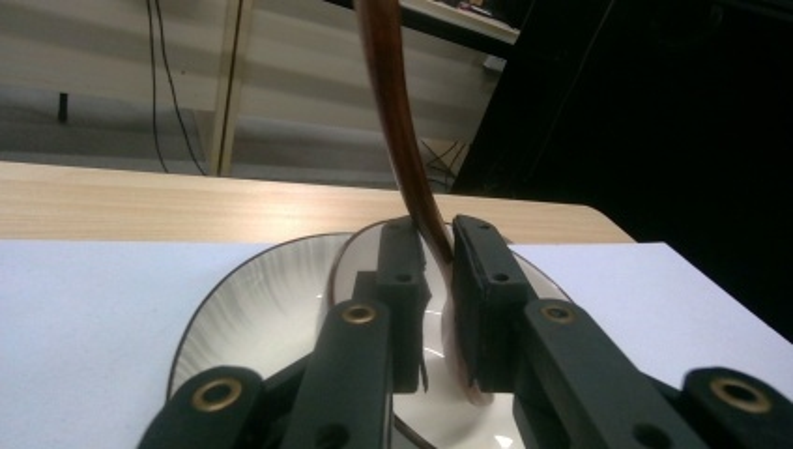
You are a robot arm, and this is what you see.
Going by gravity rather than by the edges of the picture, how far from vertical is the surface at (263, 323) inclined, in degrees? 65
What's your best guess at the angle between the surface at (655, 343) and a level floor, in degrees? 4
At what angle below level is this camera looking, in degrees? 36
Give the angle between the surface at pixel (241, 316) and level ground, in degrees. 45
